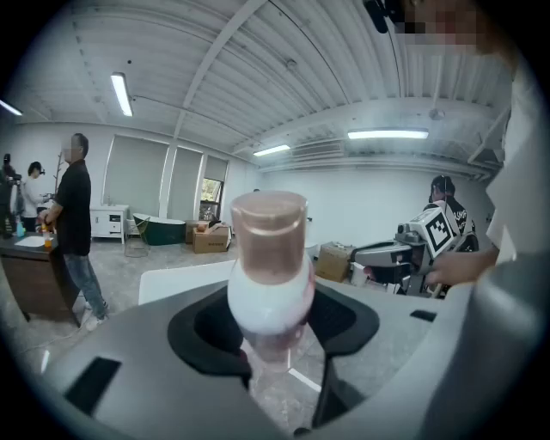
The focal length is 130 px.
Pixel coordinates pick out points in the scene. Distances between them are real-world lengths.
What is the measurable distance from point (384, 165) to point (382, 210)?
3.403 feet

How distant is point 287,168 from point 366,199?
7.883ft

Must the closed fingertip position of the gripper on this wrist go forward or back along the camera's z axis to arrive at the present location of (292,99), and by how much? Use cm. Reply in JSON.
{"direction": "forward", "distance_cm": 141.2}

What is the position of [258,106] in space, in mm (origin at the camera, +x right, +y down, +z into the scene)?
(-279, -1910, 1792)

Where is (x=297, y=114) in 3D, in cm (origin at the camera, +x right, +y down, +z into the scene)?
(40.8, -183.2, 191.7)

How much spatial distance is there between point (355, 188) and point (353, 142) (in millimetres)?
1100

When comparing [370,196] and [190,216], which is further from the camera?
[190,216]

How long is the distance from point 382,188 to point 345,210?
1.030 m

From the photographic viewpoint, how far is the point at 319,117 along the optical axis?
1725mm

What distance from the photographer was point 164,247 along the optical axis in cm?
241.6

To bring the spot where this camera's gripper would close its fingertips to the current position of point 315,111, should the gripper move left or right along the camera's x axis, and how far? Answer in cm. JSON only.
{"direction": "right", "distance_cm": 67.3}

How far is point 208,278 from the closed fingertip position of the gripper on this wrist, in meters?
1.372

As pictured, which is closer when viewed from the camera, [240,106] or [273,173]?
[240,106]

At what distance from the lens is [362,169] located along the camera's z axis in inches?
107.53

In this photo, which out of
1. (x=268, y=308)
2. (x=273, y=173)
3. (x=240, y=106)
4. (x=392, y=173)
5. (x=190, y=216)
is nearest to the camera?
(x=268, y=308)

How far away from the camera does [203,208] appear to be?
156.16 inches

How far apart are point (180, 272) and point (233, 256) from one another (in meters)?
1.904

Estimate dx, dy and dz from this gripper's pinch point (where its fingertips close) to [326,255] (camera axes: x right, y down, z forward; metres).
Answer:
(1.045, 0.705, 2.342)

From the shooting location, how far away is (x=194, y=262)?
2202mm

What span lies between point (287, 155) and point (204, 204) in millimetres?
3125

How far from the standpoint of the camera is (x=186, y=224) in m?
2.865

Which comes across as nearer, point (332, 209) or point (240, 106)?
point (240, 106)

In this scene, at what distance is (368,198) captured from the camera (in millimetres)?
2646

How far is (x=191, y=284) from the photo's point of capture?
1.015m

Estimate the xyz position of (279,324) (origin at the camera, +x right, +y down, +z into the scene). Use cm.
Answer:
(0.3, 6.2, 6.3)

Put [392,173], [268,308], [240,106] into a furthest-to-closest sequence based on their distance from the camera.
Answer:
[392,173] → [240,106] → [268,308]

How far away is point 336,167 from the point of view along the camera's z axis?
317.0cm
